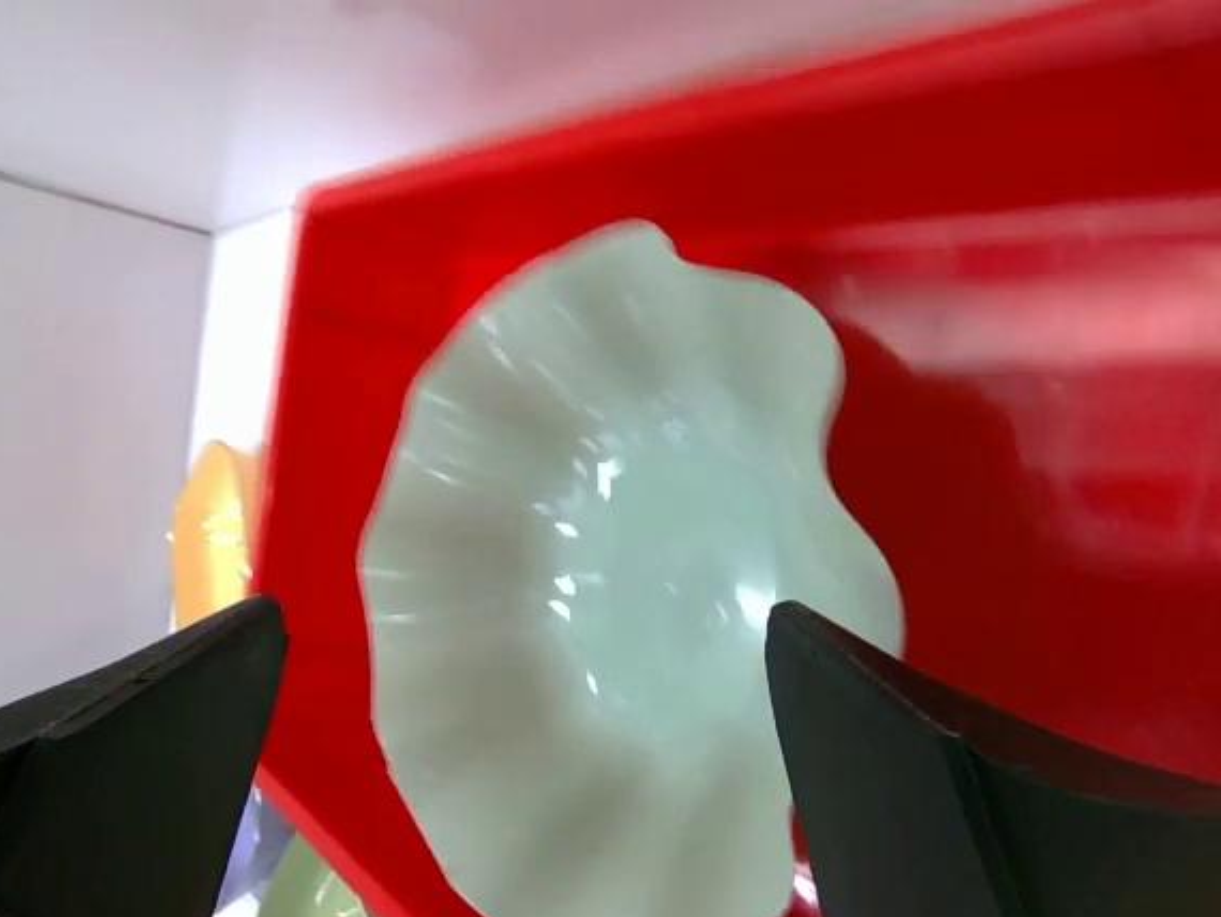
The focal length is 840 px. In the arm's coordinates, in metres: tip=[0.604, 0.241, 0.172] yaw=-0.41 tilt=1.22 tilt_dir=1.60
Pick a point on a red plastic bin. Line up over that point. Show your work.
Red plastic bin: pixel (990, 202)
Going straight down, the gripper lands at: (916, 623)
Offset right in the picture ≈ 0.033 m
Offset up in the picture ≈ 0.112 m
Picture right, in the arm's axes = (cos(yaw), sin(yaw)) = (cos(-0.41), sin(-0.41)) = (0.917, -0.399)
Picture up, in the arm's axes = (-sin(yaw), cos(yaw)) = (0.399, 0.917)
Move = offset right × picture right + offset up × picture up = 0.033 × (0.917, -0.399) + 0.112 × (0.399, 0.917) = (0.075, 0.090) m
Target = tip + move = (0.604, 0.241) + (0.075, 0.090) = (0.679, 0.331) m
Distance to move = √(0.075² + 0.090²) = 0.117 m
Lined up already (within 0.02 m)? 0.117 ≥ 0.02, so no
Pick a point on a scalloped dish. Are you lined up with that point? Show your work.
Scalloped dish: pixel (605, 498)
Going straight down, the gripper lands at: (916, 623)
Offset right in the picture ≈ -0.110 m
Offset up in the picture ≈ 0.047 m
Picture right, in the arm's axes = (cos(yaw), sin(yaw)) = (cos(-0.41), sin(-0.41)) = (0.917, -0.399)
Picture up, in the arm's axes = (-sin(yaw), cos(yaw)) = (0.399, 0.917)
Move = offset right × picture right + offset up × picture up = -0.110 × (0.917, -0.399) + 0.047 × (0.399, 0.917) = (-0.082, 0.087) m
Target = tip + move = (0.604, 0.241) + (-0.082, 0.087) = (0.522, 0.328) m
Distance to move = √((-0.082)² + 0.087²) = 0.120 m
Lined up (within 0.02 m)? 0.120 ≥ 0.02, so no
